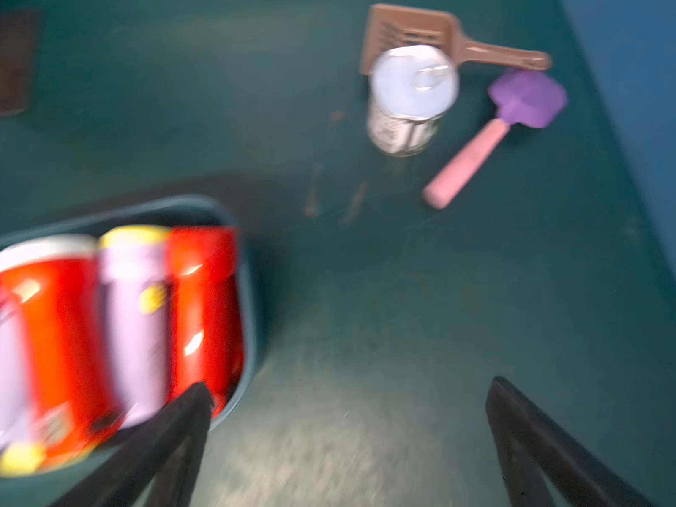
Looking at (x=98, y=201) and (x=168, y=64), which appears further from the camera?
(x=168, y=64)

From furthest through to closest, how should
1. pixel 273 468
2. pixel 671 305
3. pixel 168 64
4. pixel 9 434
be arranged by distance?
pixel 168 64
pixel 671 305
pixel 273 468
pixel 9 434

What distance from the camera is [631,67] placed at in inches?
11.34

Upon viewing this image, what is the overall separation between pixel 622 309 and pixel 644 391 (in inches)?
2.70

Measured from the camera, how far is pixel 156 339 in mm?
205

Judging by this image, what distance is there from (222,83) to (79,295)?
0.849 feet

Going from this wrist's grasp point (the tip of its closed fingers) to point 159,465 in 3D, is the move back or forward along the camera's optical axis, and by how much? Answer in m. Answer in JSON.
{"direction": "back", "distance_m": 0.023}

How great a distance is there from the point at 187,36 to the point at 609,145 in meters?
0.510

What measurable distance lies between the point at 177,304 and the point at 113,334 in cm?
4.8

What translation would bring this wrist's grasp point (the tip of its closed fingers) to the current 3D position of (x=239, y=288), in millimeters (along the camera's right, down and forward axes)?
(-77, -22, 124)

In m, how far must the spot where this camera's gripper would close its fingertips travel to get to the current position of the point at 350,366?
0.179

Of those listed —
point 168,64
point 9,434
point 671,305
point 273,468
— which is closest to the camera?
point 9,434

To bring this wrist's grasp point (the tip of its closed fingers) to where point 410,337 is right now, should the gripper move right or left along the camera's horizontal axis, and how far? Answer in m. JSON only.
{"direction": "right", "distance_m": 0.068}

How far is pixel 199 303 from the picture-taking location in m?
0.200

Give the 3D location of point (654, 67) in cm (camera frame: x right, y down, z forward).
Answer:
(31.2, -17.0, 27.1)

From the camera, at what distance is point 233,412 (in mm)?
263

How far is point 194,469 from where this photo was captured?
91 millimetres

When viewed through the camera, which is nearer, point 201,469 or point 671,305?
point 201,469

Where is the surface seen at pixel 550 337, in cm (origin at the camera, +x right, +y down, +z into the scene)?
(20.1, 7.4, 27.2)

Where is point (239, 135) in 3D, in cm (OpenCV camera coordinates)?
(-11.2, -12.5, 31.7)

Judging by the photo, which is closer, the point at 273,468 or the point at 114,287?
the point at 114,287

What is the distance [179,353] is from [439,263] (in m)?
0.236

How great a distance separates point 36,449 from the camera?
168 millimetres

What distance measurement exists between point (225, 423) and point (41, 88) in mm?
418

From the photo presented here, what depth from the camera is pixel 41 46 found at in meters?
0.343

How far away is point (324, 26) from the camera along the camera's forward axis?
345 mm

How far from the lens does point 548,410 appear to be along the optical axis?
26.0cm
